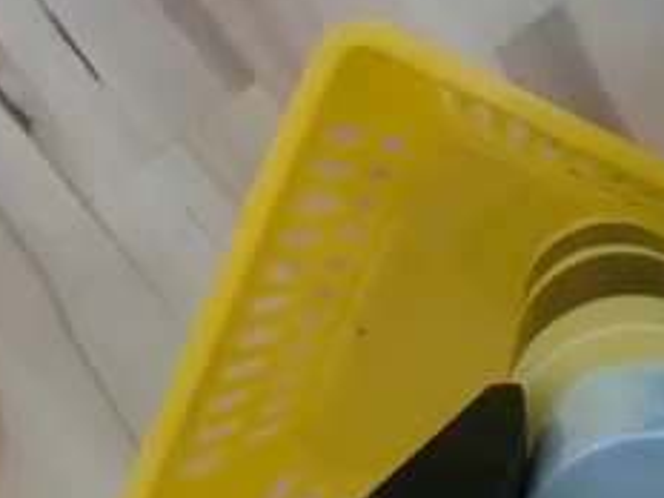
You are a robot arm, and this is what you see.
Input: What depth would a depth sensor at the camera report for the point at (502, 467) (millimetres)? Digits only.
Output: 81
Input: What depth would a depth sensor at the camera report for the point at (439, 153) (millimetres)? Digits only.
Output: 209
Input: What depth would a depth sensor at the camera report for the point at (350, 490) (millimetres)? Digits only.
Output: 222
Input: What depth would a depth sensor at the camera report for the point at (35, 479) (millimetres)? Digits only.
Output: 249
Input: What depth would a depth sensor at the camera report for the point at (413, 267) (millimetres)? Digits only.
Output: 217
